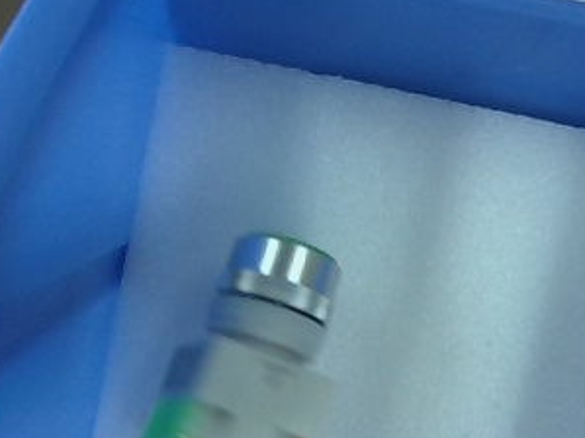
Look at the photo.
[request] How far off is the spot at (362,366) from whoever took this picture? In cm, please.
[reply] 25.2 centimeters
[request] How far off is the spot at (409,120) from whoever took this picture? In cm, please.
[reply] 25.0 centimeters
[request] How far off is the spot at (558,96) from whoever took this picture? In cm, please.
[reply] 23.5 centimeters
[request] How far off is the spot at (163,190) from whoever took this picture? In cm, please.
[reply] 25.4 centimeters
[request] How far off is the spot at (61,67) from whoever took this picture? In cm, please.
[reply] 16.6 centimeters
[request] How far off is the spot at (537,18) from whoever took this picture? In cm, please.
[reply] 19.8 centimeters
